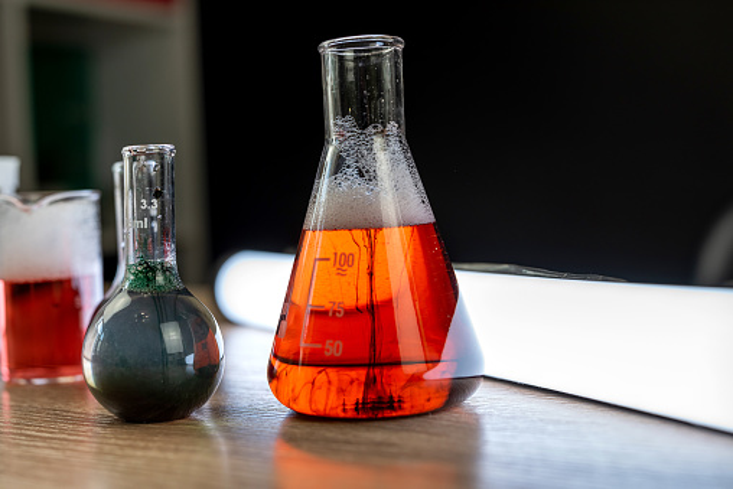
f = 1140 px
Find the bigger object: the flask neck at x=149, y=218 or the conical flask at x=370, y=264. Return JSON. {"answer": "conical flask"}
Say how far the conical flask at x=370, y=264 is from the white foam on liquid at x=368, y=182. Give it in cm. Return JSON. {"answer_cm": 2.5}
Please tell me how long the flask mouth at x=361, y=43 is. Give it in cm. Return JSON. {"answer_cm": 2.5}
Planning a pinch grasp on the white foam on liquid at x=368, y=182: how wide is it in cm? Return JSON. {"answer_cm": 3.8}
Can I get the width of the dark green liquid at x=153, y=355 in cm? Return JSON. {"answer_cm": 4.1}
